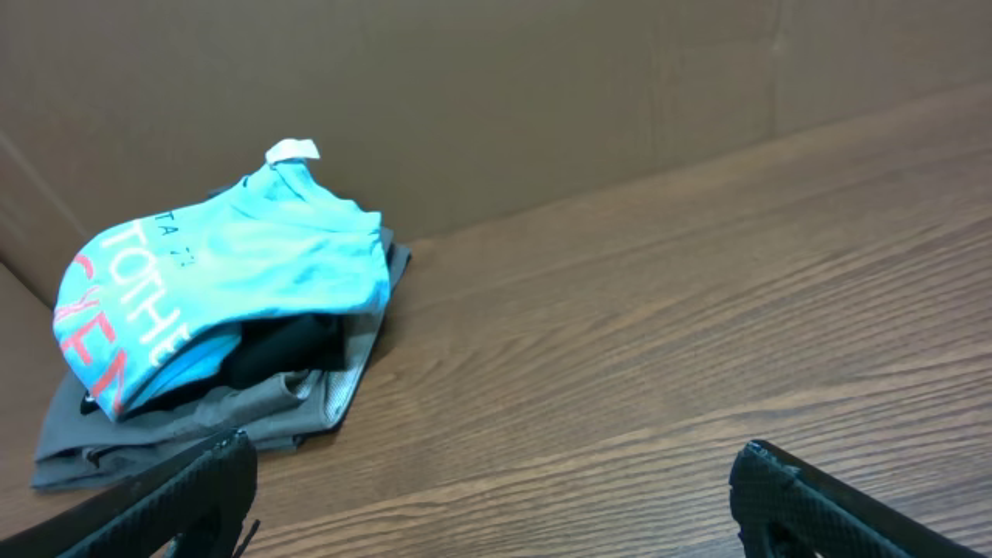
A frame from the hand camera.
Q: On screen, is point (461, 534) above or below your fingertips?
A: below
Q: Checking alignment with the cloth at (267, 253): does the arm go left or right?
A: left
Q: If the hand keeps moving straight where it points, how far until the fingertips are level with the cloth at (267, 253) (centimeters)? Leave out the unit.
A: 28.6
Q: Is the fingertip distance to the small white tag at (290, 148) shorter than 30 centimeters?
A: no
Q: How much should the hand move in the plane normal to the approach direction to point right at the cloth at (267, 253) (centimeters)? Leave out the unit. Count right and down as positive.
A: -17.8, 7.9
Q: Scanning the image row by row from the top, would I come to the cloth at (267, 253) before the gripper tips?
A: yes
